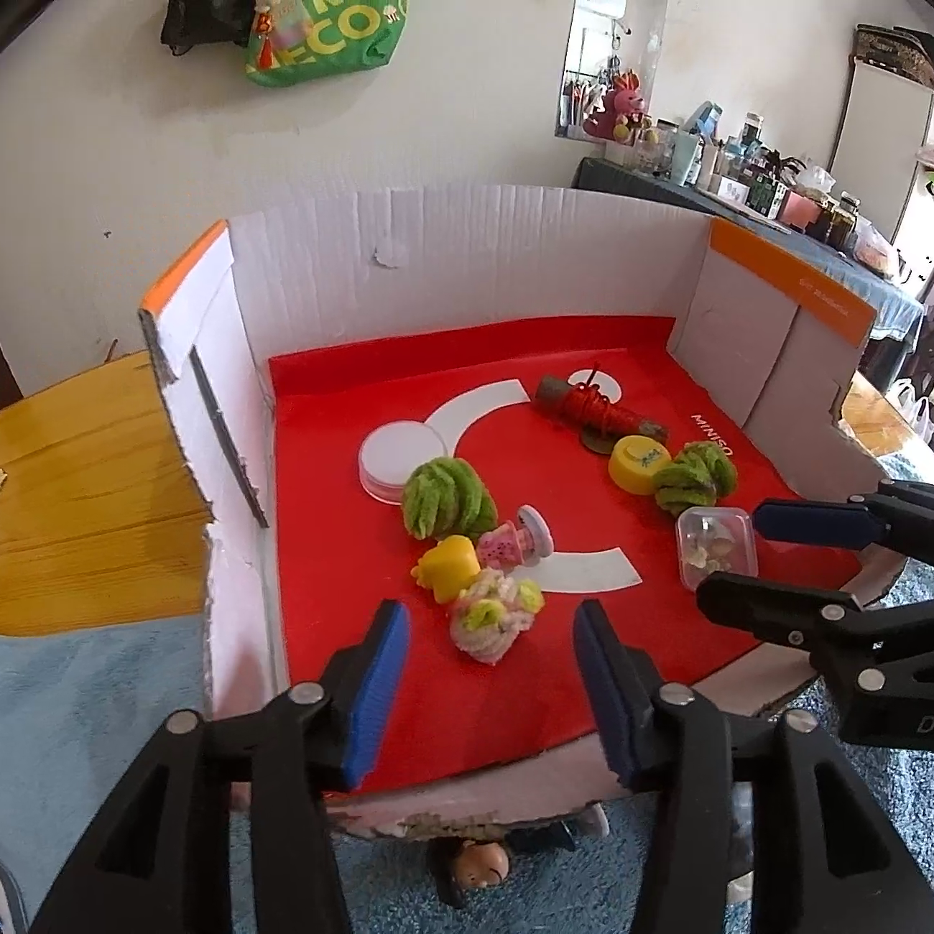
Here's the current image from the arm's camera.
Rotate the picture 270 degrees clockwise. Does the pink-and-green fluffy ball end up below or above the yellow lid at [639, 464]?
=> below
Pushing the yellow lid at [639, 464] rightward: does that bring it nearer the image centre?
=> no
